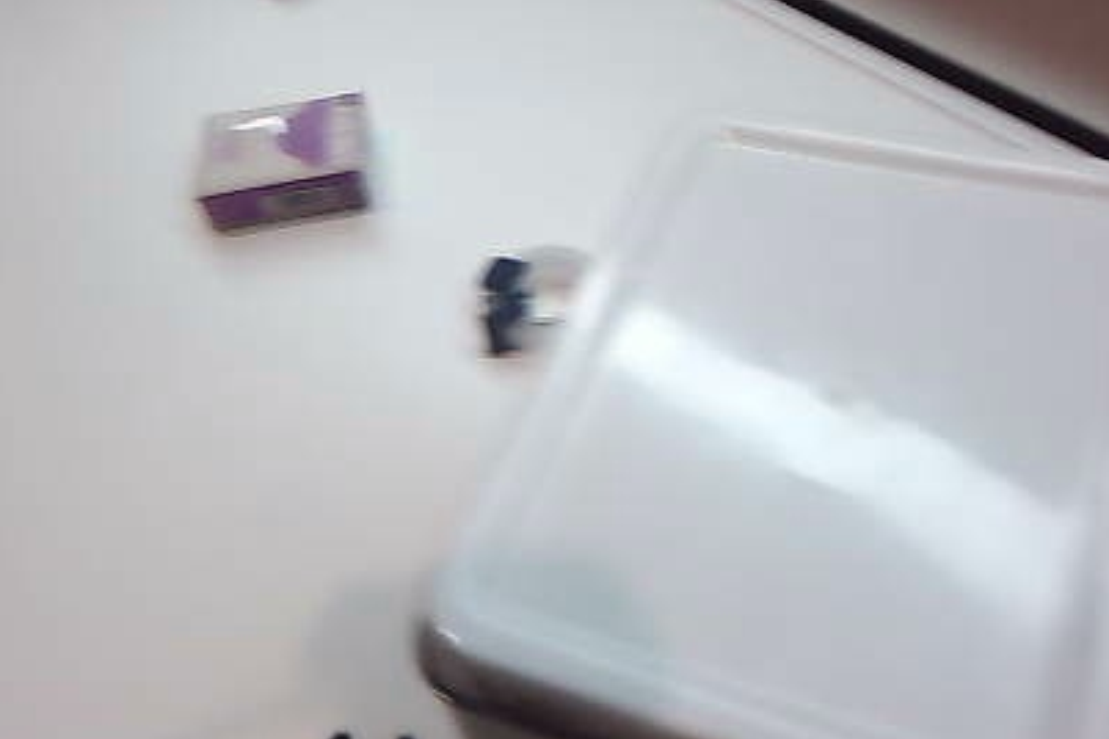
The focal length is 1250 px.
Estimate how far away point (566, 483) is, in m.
0.267
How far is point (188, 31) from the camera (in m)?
0.701
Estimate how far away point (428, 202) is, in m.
0.572
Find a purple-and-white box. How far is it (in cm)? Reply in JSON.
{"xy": [291, 161], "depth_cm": 56.3}
